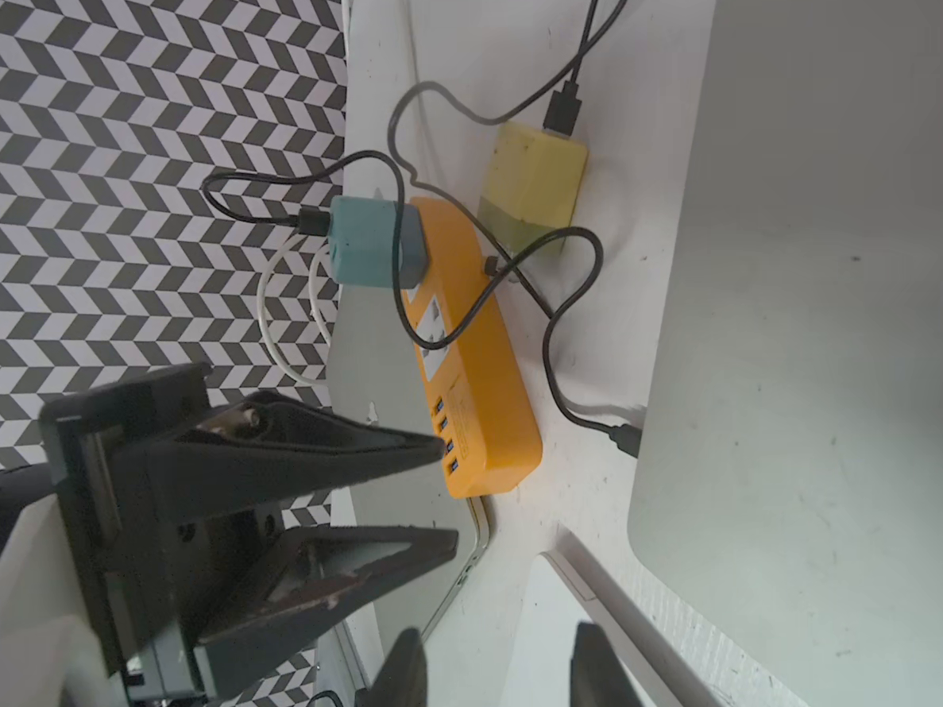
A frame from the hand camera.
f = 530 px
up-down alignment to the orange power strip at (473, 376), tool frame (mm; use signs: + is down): +39
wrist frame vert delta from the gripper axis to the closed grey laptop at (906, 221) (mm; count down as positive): -59
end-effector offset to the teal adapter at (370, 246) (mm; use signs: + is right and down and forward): [-41, -6, +199]
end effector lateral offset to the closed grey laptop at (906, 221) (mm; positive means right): +92
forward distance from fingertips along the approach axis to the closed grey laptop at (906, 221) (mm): 46
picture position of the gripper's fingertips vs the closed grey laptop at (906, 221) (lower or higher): lower
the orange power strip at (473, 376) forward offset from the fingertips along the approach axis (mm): 154
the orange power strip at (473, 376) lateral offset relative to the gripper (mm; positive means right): +10
